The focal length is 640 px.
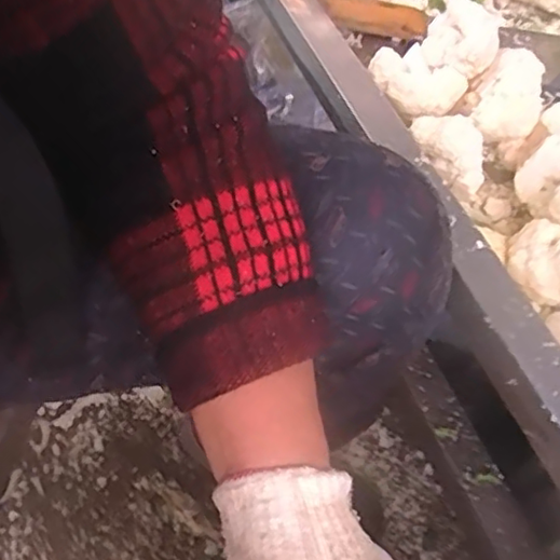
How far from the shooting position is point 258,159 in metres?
0.329

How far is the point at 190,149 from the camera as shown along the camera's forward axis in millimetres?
312

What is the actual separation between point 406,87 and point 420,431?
0.976 feet

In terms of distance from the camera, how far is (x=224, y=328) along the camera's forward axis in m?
0.299

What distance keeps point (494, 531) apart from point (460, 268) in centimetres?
25.4

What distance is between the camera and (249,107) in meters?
0.343

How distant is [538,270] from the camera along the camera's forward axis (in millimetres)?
446

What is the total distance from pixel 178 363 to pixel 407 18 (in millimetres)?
460

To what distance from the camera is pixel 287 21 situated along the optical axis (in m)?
0.549

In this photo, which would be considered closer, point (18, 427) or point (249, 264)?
point (249, 264)

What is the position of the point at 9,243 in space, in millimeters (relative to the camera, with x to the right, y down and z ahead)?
(-135, -18, 306)

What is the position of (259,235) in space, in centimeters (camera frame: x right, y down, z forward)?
(-1.1, -2.2, 31.2)

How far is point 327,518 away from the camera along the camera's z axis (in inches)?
10.77

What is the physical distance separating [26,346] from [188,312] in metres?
0.145

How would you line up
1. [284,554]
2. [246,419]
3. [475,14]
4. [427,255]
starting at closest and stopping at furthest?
[284,554] → [246,419] → [427,255] → [475,14]

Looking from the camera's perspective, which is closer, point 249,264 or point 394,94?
point 249,264

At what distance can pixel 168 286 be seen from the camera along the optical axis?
0.314 meters

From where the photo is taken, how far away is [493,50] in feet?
1.704

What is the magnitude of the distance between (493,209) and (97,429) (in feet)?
1.755

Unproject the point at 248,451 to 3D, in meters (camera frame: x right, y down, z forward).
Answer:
(-0.015, 0.077, 0.290)

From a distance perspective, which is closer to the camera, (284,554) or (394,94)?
(284,554)

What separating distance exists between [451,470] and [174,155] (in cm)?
39.7

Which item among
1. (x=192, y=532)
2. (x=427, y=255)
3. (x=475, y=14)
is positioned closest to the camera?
(x=427, y=255)
